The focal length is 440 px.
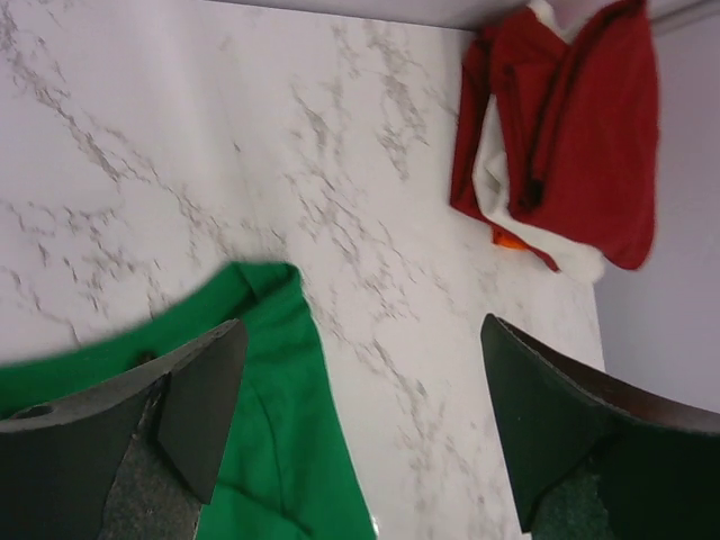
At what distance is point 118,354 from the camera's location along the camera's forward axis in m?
0.232

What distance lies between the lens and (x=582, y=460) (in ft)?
0.260

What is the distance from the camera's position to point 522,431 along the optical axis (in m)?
0.110

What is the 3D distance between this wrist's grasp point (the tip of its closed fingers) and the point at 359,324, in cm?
20.2

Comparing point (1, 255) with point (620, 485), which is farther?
point (1, 255)

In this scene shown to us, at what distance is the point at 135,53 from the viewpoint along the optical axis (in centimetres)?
24.4

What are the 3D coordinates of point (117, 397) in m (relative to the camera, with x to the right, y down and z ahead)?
(-0.046, 0.023, 0.080)

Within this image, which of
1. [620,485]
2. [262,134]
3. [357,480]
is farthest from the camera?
[357,480]

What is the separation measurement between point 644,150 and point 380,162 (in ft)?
0.894

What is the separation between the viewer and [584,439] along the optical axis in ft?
0.258

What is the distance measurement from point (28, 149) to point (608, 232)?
45.5 centimetres

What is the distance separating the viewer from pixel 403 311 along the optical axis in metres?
0.383

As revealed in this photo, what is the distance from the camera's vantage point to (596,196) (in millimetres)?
411

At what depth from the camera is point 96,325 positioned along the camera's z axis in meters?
0.229

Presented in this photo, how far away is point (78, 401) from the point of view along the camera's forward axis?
7.9cm

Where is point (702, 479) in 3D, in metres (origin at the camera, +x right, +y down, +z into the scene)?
(0.041, 0.025, 0.053)

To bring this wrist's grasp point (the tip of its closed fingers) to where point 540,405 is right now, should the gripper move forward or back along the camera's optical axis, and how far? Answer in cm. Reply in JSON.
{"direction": "back", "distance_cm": 5.1}

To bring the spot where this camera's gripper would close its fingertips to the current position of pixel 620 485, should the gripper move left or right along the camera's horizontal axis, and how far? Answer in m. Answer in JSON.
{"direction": "right", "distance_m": 0.041}

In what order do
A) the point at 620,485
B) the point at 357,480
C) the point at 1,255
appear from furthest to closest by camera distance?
the point at 357,480, the point at 1,255, the point at 620,485

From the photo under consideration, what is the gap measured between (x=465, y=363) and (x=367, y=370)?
0.433ft

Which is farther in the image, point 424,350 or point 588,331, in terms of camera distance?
point 588,331

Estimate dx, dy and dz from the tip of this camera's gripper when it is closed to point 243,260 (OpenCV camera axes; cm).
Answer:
(-7.8, -2.6, 13.6)

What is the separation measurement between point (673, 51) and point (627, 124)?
23.6 cm

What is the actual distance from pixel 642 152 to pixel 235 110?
388 millimetres

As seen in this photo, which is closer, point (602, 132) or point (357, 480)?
point (357, 480)

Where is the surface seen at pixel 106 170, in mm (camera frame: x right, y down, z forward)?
(-139, -54, 233)

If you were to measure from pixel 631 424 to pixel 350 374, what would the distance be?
0.946 ft
